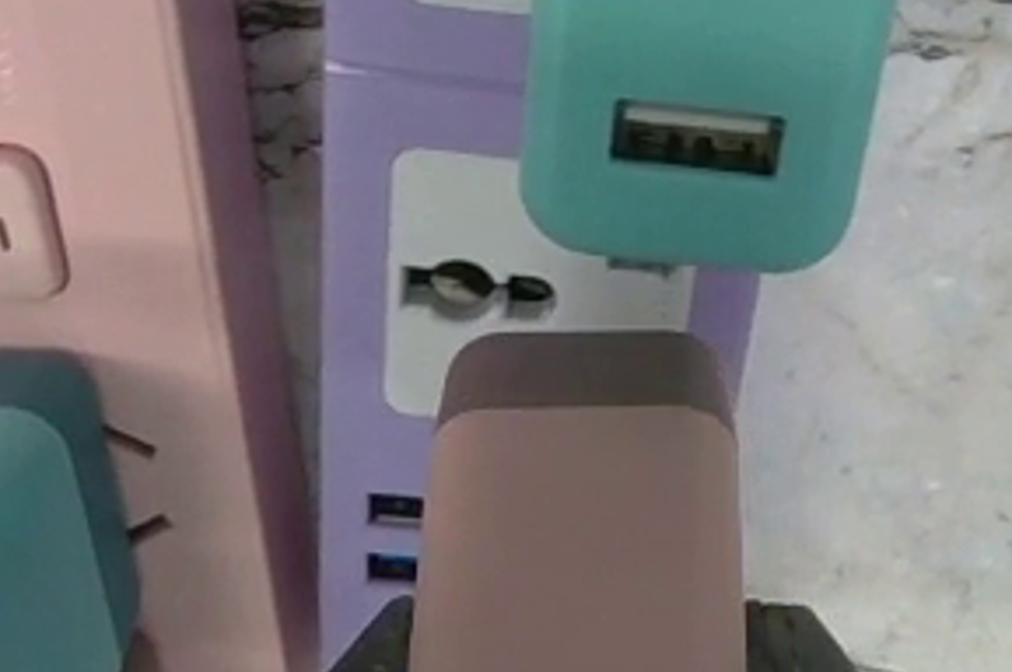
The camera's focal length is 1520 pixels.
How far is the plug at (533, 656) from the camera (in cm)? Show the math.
Physical size ~ 2.5 cm
Endpoints: (411, 656), (744, 656)
Size in the image = 744 - 411 = 333 px
Distance = focal length * physical size / size in the image = 1520 * 2.5 / 333 = 11.4 cm
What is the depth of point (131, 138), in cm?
16.1
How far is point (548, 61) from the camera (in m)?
0.108
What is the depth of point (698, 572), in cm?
12.0
